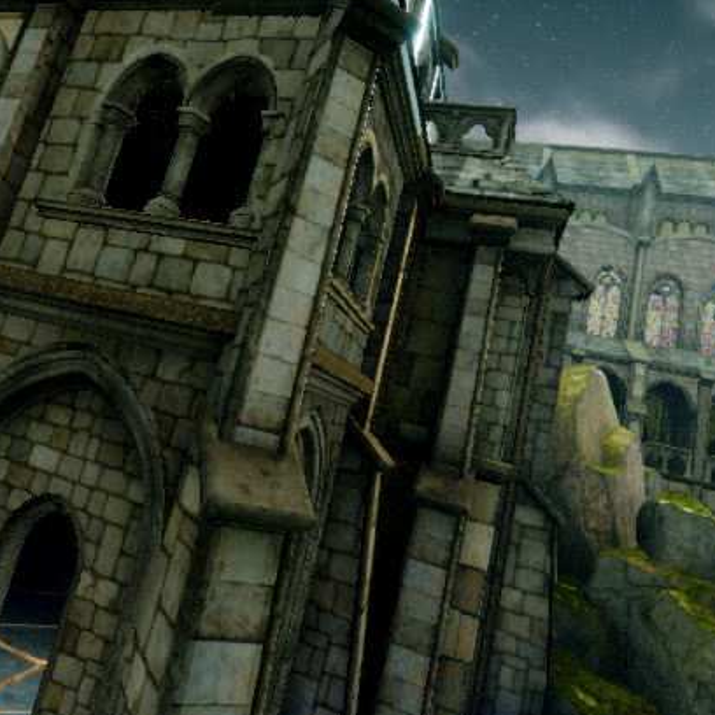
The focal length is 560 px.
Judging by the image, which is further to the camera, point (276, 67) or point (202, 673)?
point (276, 67)

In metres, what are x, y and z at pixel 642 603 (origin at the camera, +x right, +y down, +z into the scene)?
(4.97, 4.25, 10.88)

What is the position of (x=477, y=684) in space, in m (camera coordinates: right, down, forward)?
(1.90, 5.23, 9.99)

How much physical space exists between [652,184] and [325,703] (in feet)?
120

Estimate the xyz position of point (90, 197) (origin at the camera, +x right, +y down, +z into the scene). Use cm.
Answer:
(-274, -165, 539)

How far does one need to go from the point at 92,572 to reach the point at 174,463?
1.32m

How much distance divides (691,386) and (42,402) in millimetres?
32501

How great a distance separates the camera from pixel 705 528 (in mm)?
11068

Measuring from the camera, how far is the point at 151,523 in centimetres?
473

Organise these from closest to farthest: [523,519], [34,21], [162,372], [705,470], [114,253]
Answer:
[162,372] < [114,253] < [34,21] < [523,519] < [705,470]

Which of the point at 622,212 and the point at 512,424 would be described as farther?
the point at 622,212

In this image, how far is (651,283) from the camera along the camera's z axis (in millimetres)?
34581

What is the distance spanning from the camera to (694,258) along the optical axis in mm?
34301

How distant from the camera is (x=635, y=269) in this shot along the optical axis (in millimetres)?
34509

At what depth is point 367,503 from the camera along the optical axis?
7.81m

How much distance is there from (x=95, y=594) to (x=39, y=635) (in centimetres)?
545

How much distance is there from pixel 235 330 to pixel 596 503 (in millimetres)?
10930

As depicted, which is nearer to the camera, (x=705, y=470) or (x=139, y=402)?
(x=139, y=402)

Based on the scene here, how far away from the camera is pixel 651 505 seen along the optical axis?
12371 millimetres

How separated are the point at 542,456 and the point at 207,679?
7.85 m

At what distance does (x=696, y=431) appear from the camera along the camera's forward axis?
98.5 feet

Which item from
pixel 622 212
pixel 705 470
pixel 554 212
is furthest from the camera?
pixel 622 212

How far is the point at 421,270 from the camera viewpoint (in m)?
9.64
